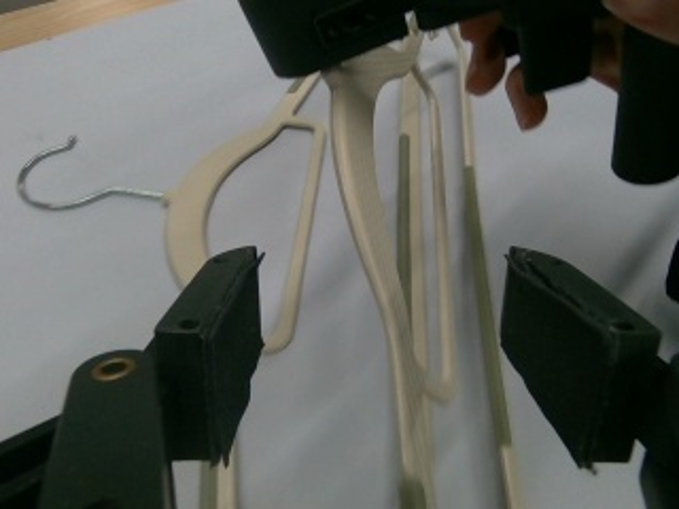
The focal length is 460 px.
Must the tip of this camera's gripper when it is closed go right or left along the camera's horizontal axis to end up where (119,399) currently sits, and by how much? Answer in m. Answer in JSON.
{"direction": "left", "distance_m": 0.037}

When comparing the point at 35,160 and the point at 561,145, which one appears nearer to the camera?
the point at 35,160

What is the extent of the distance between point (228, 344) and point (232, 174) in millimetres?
187

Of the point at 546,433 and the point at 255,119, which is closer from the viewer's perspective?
the point at 546,433

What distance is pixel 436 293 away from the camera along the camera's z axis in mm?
217

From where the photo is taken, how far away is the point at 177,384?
0.072 m

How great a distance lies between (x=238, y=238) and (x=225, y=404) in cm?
15.4

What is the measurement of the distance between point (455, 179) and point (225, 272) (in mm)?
204

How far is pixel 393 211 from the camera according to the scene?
0.810ft

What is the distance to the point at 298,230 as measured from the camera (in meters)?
0.231

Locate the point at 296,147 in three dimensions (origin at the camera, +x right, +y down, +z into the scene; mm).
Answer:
(-26, -63, 271)

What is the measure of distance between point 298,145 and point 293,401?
6.04 inches

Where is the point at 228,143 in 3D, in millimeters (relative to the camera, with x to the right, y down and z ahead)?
(-65, -65, 266)

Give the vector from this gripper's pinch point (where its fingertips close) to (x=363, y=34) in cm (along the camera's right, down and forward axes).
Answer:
(-0.2, -6.5, 0.6)

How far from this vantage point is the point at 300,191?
0.249 m

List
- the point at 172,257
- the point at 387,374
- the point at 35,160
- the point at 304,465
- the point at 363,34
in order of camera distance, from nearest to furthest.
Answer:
1. the point at 363,34
2. the point at 304,465
3. the point at 387,374
4. the point at 172,257
5. the point at 35,160

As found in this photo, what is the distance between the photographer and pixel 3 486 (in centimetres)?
6.0

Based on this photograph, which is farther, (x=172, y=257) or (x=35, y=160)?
(x=35, y=160)

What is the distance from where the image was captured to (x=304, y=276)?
0.707 feet

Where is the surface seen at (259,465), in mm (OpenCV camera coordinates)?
(-29, 76, 164)

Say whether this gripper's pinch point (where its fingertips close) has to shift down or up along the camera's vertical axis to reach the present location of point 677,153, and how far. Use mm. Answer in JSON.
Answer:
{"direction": "up", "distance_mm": 42}

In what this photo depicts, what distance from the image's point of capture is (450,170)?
272mm

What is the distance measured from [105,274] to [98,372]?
15.6 cm

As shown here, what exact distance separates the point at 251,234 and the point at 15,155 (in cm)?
13.9

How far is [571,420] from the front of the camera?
8.0 cm

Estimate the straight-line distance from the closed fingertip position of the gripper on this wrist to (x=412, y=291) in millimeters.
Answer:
105

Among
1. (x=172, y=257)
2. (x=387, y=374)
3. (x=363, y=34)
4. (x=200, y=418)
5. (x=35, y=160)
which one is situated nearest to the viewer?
(x=200, y=418)
